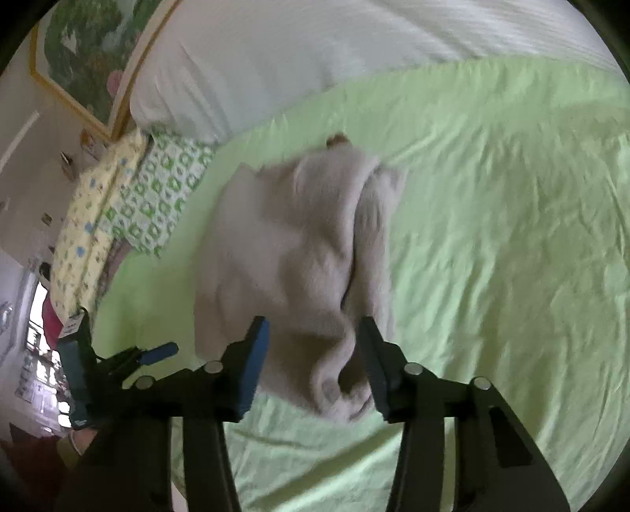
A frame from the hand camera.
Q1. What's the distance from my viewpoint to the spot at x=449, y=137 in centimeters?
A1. 22.7 cm

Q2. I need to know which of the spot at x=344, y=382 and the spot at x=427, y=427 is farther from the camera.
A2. the spot at x=344, y=382

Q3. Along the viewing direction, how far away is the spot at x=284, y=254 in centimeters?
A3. 21.6 cm

